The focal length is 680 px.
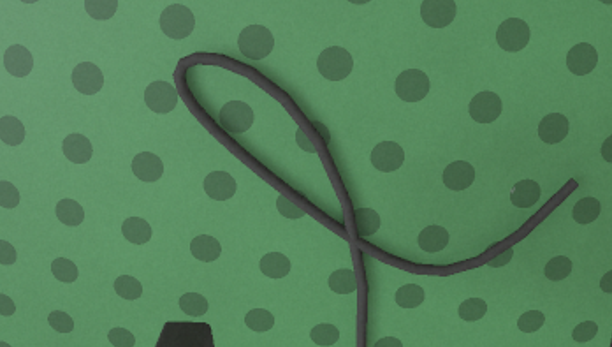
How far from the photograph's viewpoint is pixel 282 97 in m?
0.182

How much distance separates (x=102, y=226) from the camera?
0.669 feet

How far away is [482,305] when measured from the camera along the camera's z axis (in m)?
0.213

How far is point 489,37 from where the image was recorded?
6.95 inches

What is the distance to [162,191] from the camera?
7.81 inches

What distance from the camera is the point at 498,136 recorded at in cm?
18.8

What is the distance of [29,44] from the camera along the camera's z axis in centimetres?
18.0
